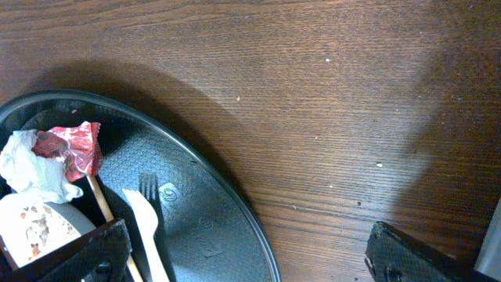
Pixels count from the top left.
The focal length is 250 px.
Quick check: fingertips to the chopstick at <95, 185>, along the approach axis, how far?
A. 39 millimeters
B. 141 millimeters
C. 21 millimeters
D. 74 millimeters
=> B
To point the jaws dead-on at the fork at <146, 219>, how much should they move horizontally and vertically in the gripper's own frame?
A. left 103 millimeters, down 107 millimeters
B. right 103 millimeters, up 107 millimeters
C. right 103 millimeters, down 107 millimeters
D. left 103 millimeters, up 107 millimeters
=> A
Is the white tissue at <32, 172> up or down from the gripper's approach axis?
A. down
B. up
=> A
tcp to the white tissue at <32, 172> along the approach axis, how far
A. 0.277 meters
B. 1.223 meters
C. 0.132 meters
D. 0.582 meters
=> C
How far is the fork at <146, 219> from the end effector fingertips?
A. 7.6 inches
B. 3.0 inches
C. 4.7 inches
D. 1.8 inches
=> A
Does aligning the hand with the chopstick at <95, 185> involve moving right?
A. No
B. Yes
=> A
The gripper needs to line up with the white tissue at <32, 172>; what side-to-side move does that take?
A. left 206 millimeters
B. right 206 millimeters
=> A
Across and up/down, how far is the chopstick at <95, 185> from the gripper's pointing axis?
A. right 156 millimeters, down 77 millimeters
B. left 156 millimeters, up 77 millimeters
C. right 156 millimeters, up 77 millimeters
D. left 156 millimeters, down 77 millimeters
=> D
